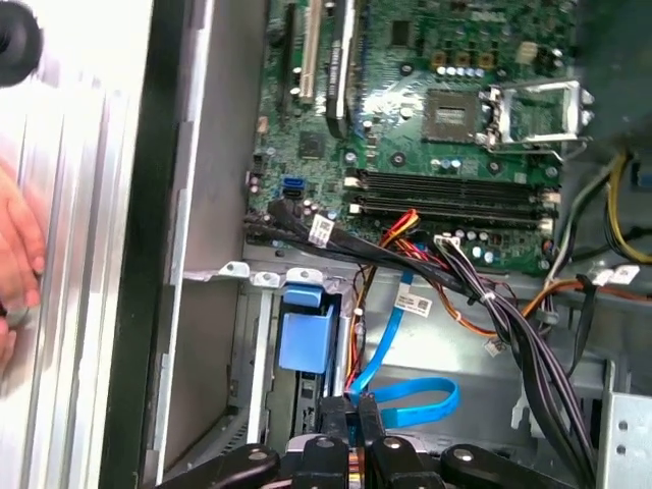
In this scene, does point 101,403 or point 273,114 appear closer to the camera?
point 273,114

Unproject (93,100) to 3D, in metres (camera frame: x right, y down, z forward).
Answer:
(-0.218, -0.140, 0.378)

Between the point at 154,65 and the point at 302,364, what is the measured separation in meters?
0.153

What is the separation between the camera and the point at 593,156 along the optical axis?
0.305 metres

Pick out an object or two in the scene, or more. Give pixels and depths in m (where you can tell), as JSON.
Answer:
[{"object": "blue bracket", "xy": [304, 330], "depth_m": 0.189}, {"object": "motherboard", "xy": [439, 122], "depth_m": 0.322}, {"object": "blue wire", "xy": [412, 416]}]

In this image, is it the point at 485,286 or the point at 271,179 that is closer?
the point at 485,286

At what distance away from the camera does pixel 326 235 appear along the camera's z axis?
0.256m

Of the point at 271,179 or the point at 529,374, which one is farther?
the point at 271,179

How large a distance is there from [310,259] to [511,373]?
188mm

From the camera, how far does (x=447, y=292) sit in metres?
0.330

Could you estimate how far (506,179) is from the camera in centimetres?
31.5

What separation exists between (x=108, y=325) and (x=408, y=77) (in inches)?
13.43

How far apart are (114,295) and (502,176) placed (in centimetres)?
35.1

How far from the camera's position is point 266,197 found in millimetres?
336

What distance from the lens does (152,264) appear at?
181mm

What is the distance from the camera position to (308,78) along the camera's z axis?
0.321 metres

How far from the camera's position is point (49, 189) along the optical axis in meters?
0.381

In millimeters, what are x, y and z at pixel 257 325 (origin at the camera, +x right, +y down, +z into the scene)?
(-57, 66, 347)
